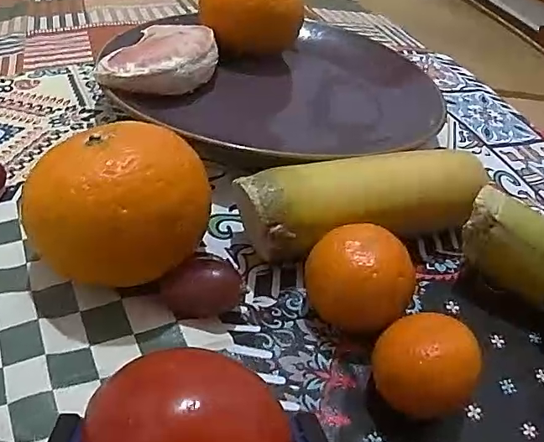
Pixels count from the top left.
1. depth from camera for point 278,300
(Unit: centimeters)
That's 18.1 centimeters.
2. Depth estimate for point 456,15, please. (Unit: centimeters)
Somewhere near 137.4 centimeters.
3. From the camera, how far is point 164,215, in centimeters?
Point 164,215 sits about 15.2 centimeters away.
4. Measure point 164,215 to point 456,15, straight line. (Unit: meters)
Approximately 1.487 meters.
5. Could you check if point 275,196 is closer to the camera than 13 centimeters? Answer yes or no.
no
